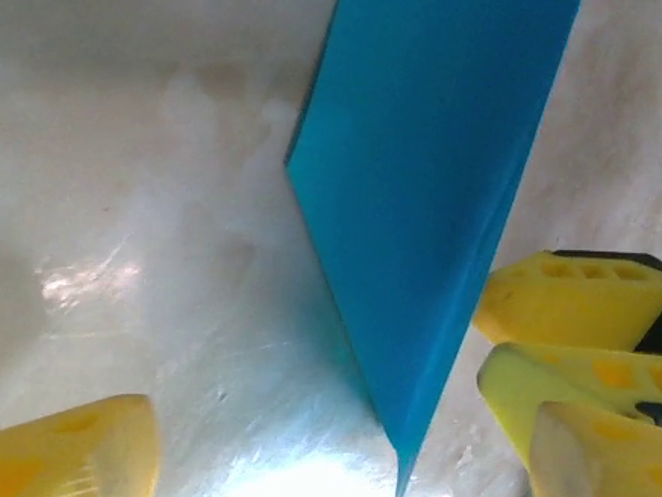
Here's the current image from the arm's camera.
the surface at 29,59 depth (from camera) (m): 0.080
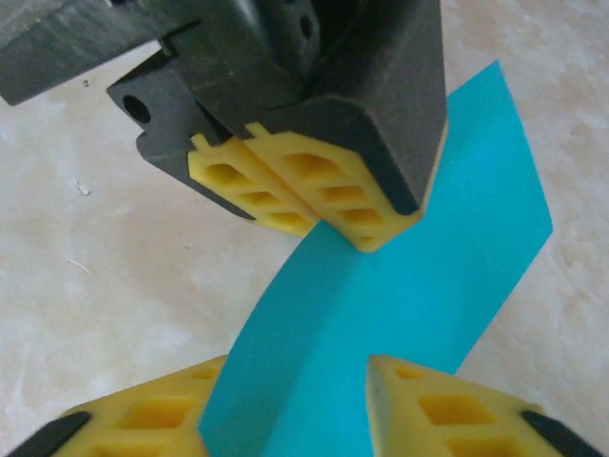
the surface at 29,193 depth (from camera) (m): 0.145
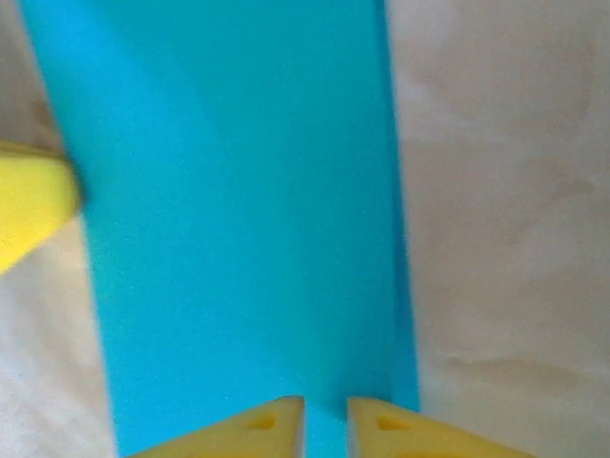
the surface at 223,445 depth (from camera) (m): 0.072
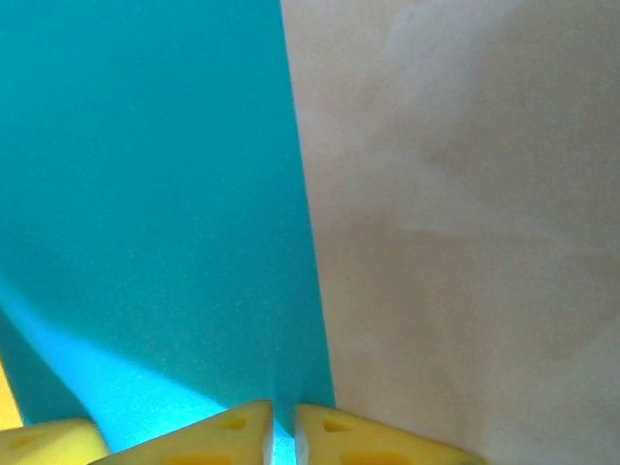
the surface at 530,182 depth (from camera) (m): 0.052
